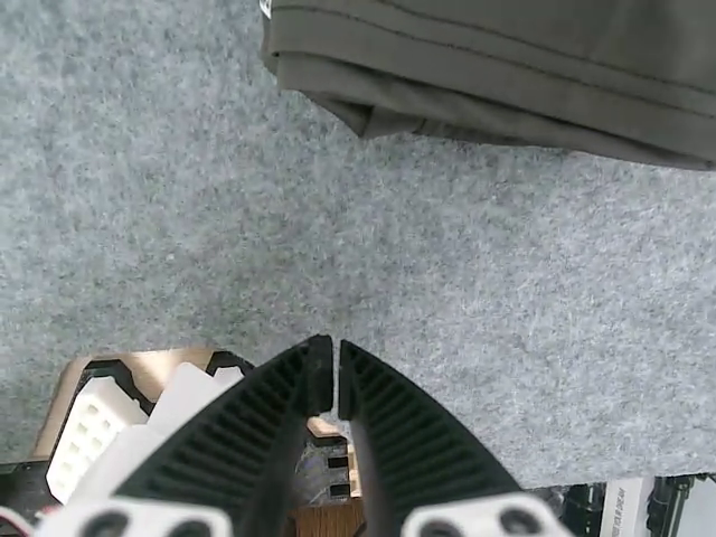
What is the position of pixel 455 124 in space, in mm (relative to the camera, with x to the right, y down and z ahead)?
(27, -45, 156)

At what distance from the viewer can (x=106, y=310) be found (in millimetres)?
216

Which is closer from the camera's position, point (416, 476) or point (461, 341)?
point (416, 476)

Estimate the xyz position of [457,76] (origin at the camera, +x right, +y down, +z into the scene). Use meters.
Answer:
(0.026, -0.056, 0.148)

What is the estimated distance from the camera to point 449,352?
0.773 ft

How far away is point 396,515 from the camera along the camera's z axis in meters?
0.080

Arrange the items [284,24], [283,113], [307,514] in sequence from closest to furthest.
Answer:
1. [284,24]
2. [283,113]
3. [307,514]

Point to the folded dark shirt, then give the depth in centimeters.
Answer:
(503,67), 14.8 centimeters

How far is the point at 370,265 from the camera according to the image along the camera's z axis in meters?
0.218

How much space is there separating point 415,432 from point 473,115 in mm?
98

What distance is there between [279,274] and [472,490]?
0.148 meters

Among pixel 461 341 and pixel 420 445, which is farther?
pixel 461 341

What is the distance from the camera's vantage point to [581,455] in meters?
0.262

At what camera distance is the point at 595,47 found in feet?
0.482

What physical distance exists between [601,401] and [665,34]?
0.572 feet

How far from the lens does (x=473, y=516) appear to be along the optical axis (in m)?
0.074

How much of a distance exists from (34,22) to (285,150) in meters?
0.098

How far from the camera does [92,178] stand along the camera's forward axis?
0.197m
